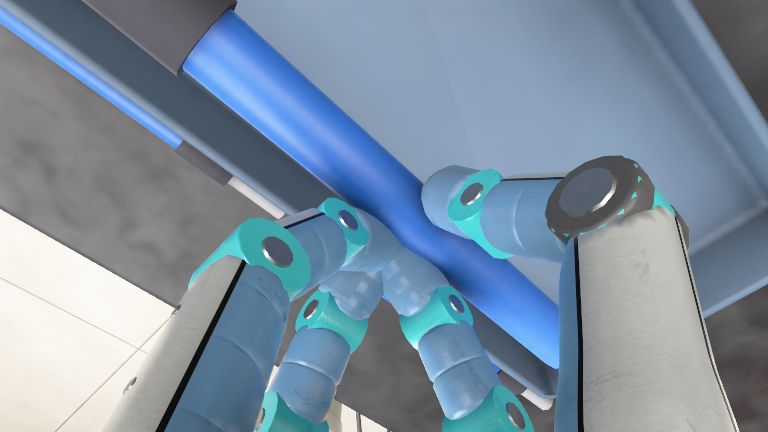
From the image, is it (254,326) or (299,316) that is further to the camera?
(299,316)

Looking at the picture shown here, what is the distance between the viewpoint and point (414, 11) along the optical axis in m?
0.213

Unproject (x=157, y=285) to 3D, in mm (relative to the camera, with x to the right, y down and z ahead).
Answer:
(-151, 46, 312)

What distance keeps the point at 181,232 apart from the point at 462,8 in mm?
207

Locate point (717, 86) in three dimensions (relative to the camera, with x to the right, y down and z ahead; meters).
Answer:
(0.142, -0.055, 0.199)

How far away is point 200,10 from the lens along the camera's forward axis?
3.44 inches

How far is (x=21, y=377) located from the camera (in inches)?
63.58

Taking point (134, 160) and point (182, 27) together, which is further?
point (134, 160)

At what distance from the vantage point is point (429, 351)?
11.1cm

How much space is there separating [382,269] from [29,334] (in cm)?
182.6

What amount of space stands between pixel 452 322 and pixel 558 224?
0.166 ft

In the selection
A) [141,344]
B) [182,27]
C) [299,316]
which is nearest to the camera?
[182,27]

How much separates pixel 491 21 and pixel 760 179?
17.2 centimetres

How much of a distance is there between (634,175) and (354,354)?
0.313 metres

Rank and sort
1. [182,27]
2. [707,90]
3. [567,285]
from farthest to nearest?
[707,90] → [182,27] → [567,285]

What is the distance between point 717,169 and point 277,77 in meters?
0.263

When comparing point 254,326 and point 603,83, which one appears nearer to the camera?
point 254,326

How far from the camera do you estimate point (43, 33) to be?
17.7 centimetres

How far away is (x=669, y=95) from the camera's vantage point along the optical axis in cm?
23.5

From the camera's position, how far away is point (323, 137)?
0.101 metres

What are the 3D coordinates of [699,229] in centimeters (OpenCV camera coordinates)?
(19.0, 0.8, 28.1)

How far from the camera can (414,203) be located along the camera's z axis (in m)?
0.112

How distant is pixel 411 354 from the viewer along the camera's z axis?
35.2cm
